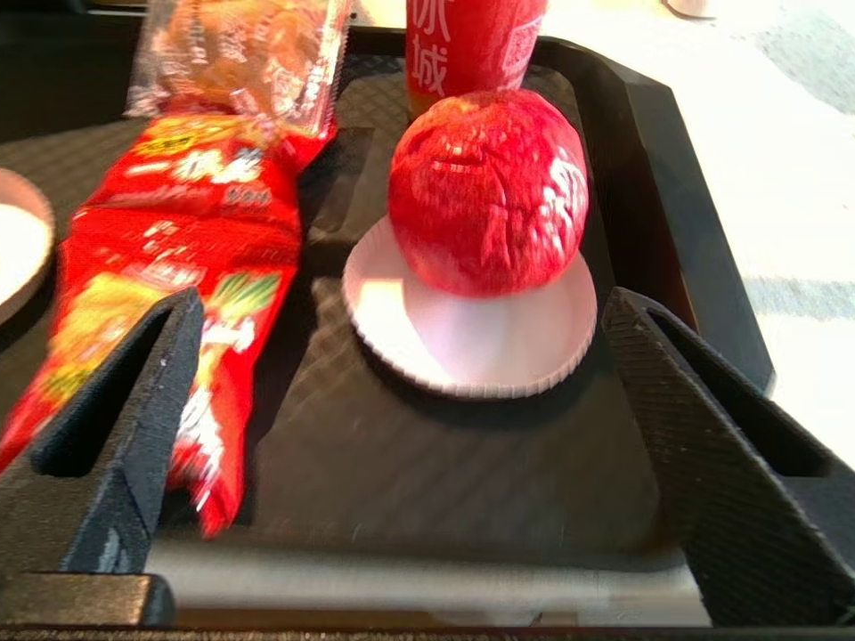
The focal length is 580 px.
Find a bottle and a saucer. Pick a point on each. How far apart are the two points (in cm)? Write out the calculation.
Bottle: at (473, 45), depth ≈ 25.5 cm
Saucer: at (468, 343), depth ≈ 24.5 cm
Gap across the image ≈ 13.3 cm
Depth gap = 25.5 - 24.5 = 1.0 cm
Straight-line distance = sqrt(gap across the image^2 + depth gap^2) = sqrt(13.3^2 + 1.0^2) = 13.3 cm
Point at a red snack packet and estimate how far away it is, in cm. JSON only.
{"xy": [180, 259], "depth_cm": 22.4}
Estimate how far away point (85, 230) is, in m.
0.23
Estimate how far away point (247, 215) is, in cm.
24.1
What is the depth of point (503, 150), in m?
0.19
